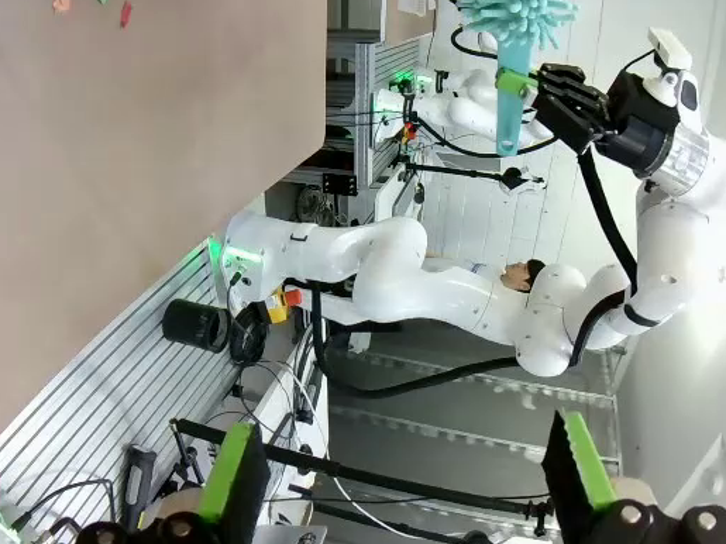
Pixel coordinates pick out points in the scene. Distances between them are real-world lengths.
How far are pixel (169, 27) and pixel (640, 353) from each other? Between pixel (169, 27) and pixel (640, 353), the distance is 12.3 ft.
Does pixel (231, 540) fall at a range of less than 0.2 ft from the camera? nope
Estimate the camera's range to pixel (697, 34). The depth of pixel (697, 34) is 8.4 ft.
Estimate the distance from the camera to pixel (169, 27). Seen from the camera, pixel (169, 27) lies at a depth of 1.8 ft.
